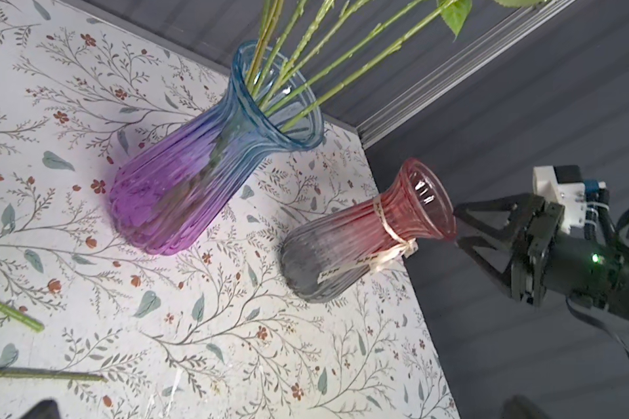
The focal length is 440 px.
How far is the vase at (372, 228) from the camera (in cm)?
55.1
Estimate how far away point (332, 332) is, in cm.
61.3
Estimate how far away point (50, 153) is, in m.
0.440
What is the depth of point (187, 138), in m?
0.394
